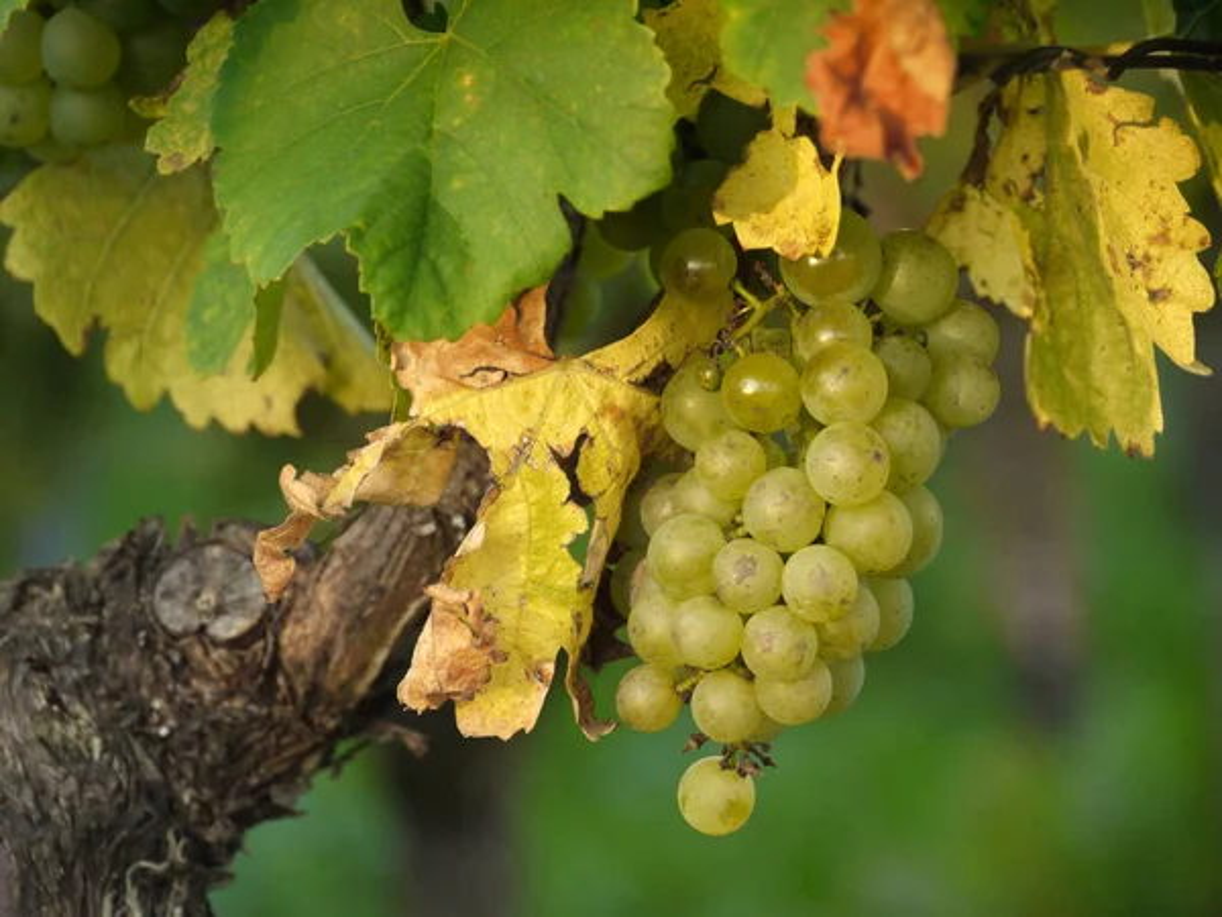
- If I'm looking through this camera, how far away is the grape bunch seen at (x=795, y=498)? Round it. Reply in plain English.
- Along the camera's viewing axis, the grape bunch seen at (x=795, y=498) is 45 centimeters out.
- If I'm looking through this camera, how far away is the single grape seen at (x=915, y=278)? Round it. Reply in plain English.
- Along the camera's viewing axis, the single grape seen at (x=915, y=278) is 46 centimeters out.
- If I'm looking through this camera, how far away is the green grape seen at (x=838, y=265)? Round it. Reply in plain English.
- Along the camera's viewing axis, the green grape seen at (x=838, y=265) is 46 centimeters out.
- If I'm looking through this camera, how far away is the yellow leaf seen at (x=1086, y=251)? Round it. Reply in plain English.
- Along the camera's viewing axis, the yellow leaf seen at (x=1086, y=251) is 49 centimeters out.
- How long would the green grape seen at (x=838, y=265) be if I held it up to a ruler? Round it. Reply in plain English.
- The object referred to as the green grape seen at (x=838, y=265) is roughly 2 centimeters long.
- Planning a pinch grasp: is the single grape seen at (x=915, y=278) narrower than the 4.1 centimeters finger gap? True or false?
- true
